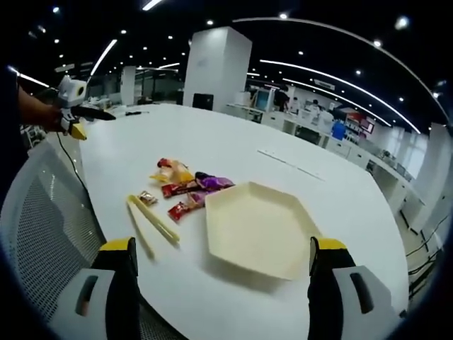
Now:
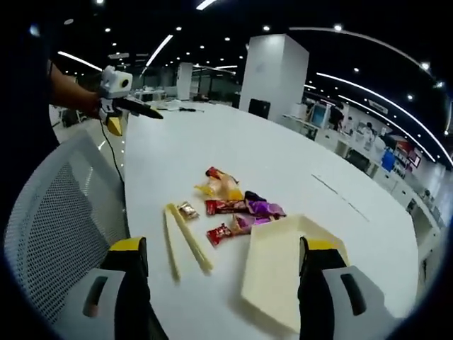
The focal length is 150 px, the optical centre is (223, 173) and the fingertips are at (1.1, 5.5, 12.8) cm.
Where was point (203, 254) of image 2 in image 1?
[168, 230]
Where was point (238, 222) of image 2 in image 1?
[192, 197]
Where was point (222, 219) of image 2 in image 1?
[179, 198]
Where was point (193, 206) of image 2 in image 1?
[151, 193]
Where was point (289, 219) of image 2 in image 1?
[238, 186]
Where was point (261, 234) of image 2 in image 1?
[215, 203]
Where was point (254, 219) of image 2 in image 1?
[206, 192]
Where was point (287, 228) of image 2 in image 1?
[239, 194]
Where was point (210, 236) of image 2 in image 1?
[171, 214]
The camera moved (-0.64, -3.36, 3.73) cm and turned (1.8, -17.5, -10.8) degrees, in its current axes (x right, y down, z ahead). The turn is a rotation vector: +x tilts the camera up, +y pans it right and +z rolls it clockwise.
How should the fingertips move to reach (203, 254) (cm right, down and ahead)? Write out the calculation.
In image 1: (168, 230)
Lens distortion: too large to triangulate
Depth: about 19.5 cm
Right of the camera: about -3.0 cm
Down from the camera: about 11.9 cm
Offset = (right, down, depth) - fingertips = (-3.0, 11.9, 19.5) - (1.1, 5.5, 12.8) = (-4.1, 6.4, 6.7) cm
Would closing now pinch that exact spot? no
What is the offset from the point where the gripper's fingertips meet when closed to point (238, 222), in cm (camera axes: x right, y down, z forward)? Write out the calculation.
In image 1: (192, 197)
Lens distortion: small
Corrected for the turn = (192, 197) rotated by (-1.8, 17.5, 10.8) degrees = (234, 199)
Shift in y = 199 - 222 = -23 px
Pixels from centre = 199 - 173 = 26 px
Depth = (focal length * move down - pixels from centre * move ahead) / shift = (150 * (-3.36) - 26 * 3.73) / (-23) = (-504 - 96.98) / (-23) = -600.98 / (-23) = 26.1 cm
Right of the camera: about 2.6 cm
Down from the camera: about 8.9 cm
Offset = (right, down, depth) - fingertips = (2.6, 8.9, 26.1) - (1.1, 5.5, 12.8) = (1.5, 3.4, 13.3) cm
Would closing now pinch that exact spot? no
